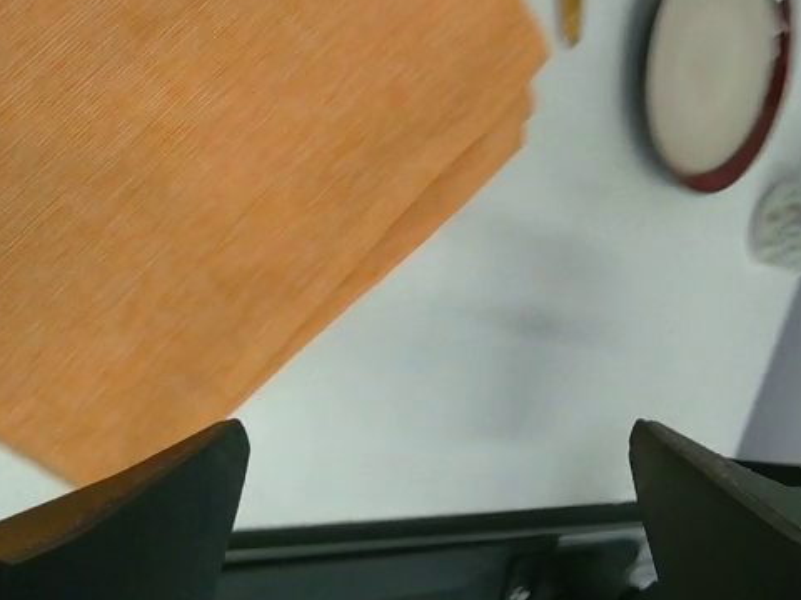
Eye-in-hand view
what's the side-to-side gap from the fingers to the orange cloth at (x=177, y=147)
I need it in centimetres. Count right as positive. -12.0
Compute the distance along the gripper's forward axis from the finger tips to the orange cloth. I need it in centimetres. 19.5
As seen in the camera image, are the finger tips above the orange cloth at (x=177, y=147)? no
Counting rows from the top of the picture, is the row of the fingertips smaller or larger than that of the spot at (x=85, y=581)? smaller
